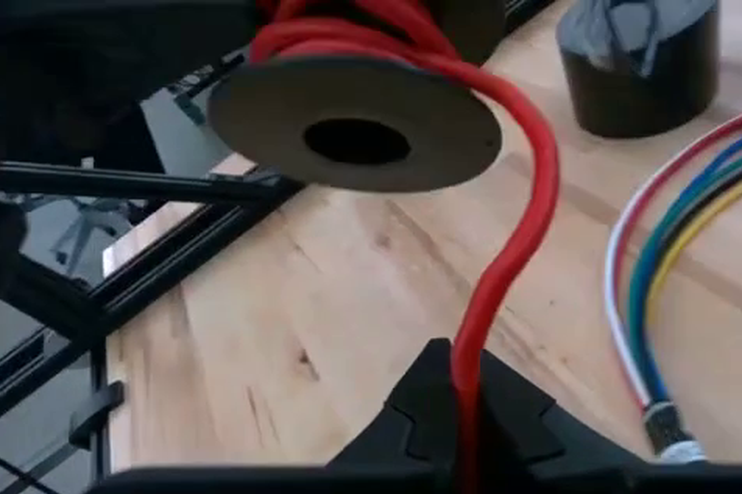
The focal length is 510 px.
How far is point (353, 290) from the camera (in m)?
0.41
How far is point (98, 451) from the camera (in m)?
0.42
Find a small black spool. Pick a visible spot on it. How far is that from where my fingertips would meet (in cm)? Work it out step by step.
Where the fingertips would meet: at (452, 363), depth ~ 10.9 cm
Small black spool: at (639, 45), depth ~ 31.9 cm
Ahead = object depth - fingertip depth = 31.9 - 10.9 = 21.0 cm
Right of the fingertips ~ 13.9 cm
Down from the fingertips ~ -16.5 cm
Total distance = sqrt(ahead**2 + right**2 + down**2) = sqrt(21.0**2 + 13.9**2 + (-16.5)**2) = 30.1 cm
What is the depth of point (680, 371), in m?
0.26
